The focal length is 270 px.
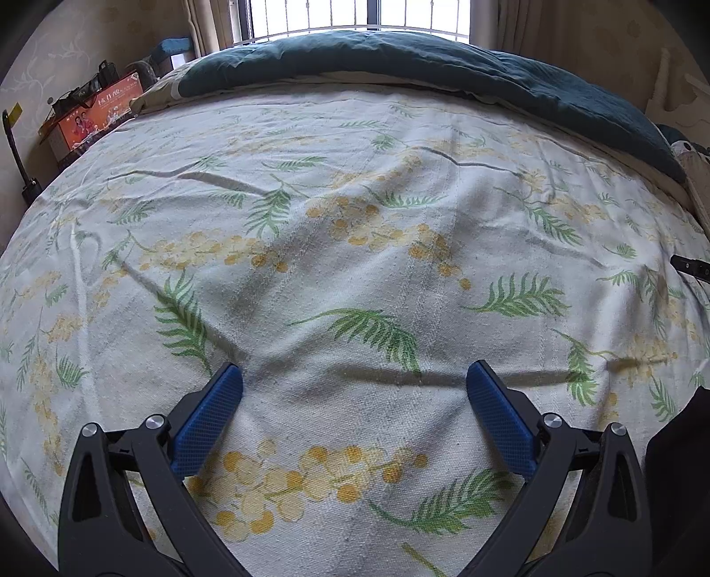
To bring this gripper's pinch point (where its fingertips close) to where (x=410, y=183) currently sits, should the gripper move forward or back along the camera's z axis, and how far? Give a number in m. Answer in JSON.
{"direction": "forward", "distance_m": 0.050}

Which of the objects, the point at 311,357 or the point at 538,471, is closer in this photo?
the point at 538,471

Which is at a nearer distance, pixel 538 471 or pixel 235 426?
pixel 538 471

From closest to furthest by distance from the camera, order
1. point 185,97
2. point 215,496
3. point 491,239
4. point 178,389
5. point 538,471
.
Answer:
point 538,471
point 215,496
point 178,389
point 491,239
point 185,97

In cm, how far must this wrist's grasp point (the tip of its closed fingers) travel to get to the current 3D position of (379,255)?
5.3

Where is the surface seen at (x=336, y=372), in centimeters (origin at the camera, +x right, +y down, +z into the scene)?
(-0.7, 3.2, 10.0)

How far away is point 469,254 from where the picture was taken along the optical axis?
139mm

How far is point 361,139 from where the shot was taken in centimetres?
23.1

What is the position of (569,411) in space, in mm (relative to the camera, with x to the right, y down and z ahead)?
(94, 54, 83)

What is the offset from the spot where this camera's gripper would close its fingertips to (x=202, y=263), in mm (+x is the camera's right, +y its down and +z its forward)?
(-83, -47, 3)

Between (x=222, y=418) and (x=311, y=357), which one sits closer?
(x=222, y=418)

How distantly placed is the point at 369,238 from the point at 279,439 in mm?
108

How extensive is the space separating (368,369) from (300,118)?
30.8 centimetres

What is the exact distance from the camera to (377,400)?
3.66 inches

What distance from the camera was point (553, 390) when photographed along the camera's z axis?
90mm

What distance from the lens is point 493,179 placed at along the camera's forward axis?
192mm

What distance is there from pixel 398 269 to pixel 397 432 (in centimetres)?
7.6

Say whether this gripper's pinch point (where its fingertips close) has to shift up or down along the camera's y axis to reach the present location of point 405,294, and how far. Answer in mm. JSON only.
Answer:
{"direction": "up", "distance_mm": 32}

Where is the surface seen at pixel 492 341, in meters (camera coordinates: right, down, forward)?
(0.060, 0.024, 0.107)

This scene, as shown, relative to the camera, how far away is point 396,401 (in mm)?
93

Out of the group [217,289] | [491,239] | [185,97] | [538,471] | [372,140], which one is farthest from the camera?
[185,97]

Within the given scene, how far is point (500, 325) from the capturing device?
0.368ft

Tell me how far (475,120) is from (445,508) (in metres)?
0.40

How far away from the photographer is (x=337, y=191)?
0.17 meters

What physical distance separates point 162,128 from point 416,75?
48.0cm

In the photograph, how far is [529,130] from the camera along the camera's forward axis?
0.30 metres

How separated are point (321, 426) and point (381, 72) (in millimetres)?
529
